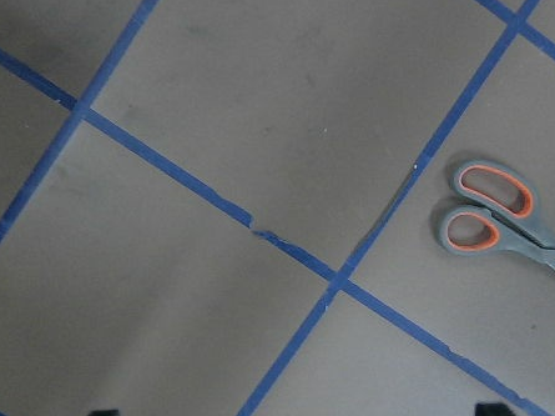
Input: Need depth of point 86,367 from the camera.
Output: 17.6 inches
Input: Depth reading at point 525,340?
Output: 19.1 inches
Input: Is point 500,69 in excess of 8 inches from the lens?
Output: Yes
